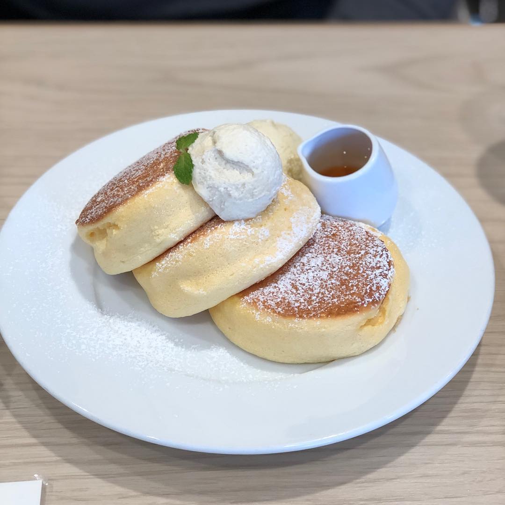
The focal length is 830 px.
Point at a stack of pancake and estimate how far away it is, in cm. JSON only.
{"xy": [250, 263], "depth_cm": 44.9}
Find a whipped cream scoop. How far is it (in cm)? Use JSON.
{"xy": [235, 170], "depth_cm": 44.6}
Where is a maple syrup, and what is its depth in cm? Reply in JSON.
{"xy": [339, 170], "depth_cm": 52.8}
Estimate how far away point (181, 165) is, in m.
0.453
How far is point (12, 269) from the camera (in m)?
0.477
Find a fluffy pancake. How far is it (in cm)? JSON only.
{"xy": [321, 297], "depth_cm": 44.5}
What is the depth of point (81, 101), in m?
0.677
